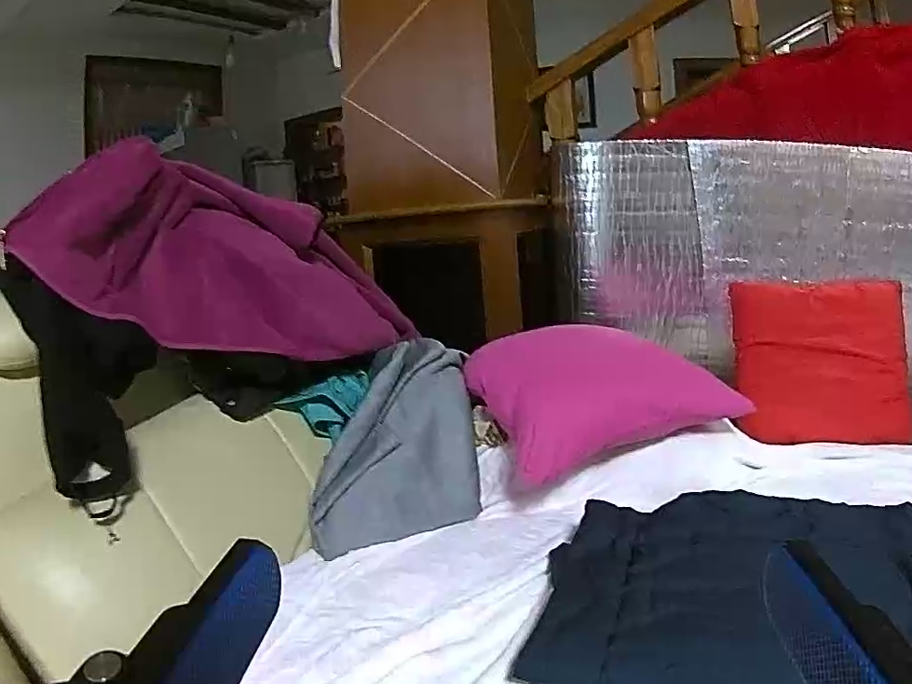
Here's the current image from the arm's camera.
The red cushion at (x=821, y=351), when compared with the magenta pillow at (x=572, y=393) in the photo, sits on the right.
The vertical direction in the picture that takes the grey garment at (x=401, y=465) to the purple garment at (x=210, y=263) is up.
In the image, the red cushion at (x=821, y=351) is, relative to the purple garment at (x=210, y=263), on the right.
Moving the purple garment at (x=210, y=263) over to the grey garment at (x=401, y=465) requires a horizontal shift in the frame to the right.
